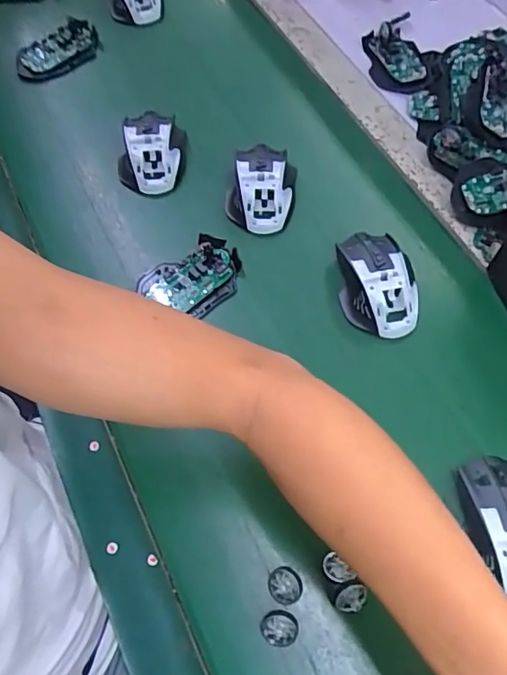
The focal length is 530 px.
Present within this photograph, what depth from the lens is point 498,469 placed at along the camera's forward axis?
44.2 centimetres

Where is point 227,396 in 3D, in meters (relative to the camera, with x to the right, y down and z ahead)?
(-0.015, 0.034, 0.307)

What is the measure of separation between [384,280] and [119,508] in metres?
0.310

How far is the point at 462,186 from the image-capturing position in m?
0.560

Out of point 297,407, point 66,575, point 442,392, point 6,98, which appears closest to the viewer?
point 297,407

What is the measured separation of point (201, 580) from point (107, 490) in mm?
107

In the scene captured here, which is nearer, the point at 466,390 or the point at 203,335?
the point at 203,335

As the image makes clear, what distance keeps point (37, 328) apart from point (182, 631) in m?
0.272

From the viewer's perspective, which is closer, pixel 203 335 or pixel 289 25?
pixel 203 335

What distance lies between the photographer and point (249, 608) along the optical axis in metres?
0.411

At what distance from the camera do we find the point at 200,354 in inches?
12.26

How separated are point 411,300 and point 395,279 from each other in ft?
0.087

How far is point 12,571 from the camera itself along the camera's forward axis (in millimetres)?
342

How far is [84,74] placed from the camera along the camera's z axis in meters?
0.675

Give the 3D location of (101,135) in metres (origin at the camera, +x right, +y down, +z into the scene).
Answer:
(-0.179, -0.238, 0.626)

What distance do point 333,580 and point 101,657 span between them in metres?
0.242

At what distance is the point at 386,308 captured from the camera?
503 millimetres

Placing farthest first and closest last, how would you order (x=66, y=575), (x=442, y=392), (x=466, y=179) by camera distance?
(x=466, y=179)
(x=442, y=392)
(x=66, y=575)

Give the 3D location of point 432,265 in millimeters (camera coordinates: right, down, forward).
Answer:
(183, -74, 543)

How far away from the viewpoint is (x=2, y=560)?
1.084ft

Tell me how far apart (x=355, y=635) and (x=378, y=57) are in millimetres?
651

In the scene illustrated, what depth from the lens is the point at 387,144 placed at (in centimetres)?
62.5

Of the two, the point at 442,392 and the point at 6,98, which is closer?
the point at 442,392
